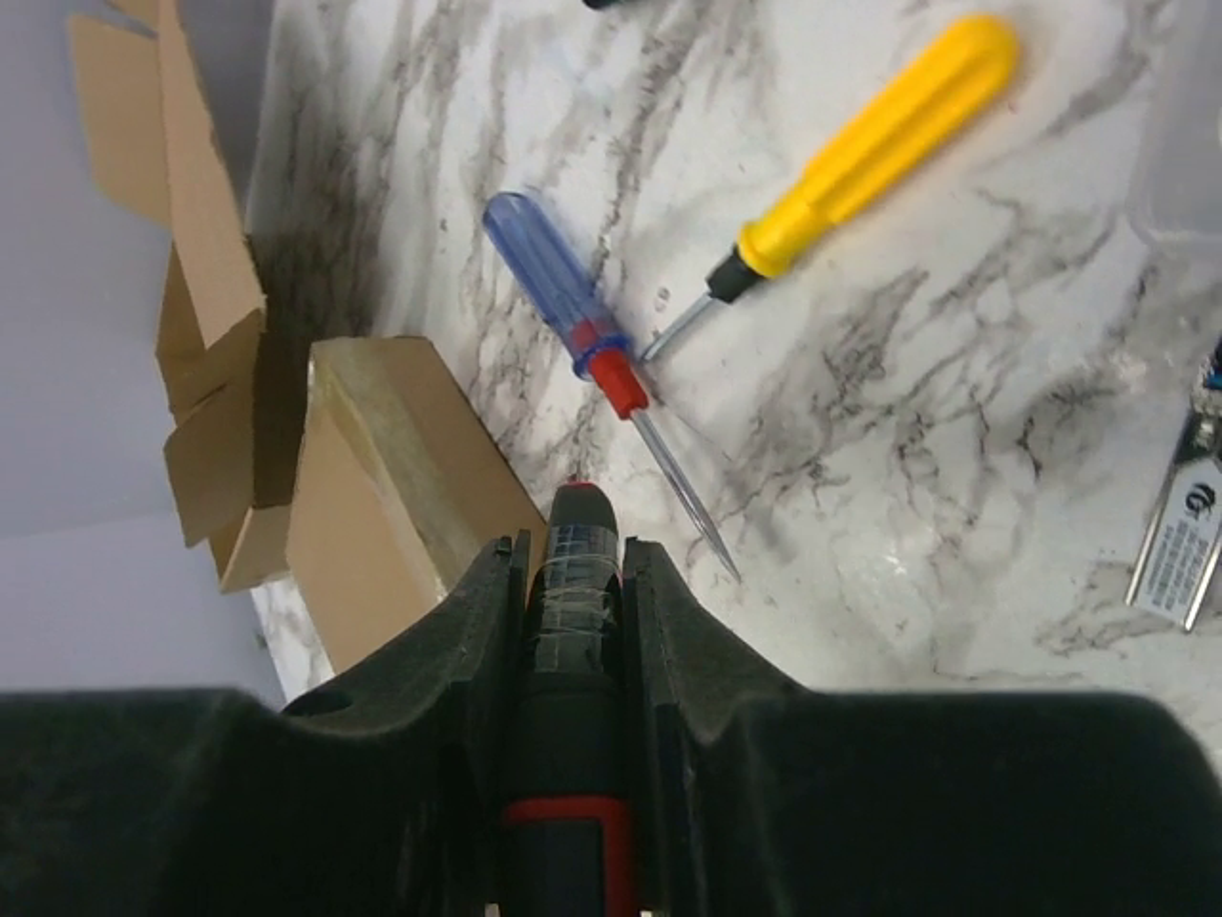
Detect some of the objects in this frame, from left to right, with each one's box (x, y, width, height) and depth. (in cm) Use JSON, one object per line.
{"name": "cardboard box", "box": [69, 0, 238, 592], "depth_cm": 40.7}
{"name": "open cardboard box", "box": [69, 0, 475, 671], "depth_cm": 34.8}
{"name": "cardboard box", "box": [288, 338, 258, 333], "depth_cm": 33.4}
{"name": "blue screwdriver", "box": [483, 193, 258, 388], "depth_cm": 29.1}
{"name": "yellow screwdriver", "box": [640, 15, 380, 348], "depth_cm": 16.3}
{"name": "black and silver tool", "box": [1127, 340, 95, 290], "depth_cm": 15.7}

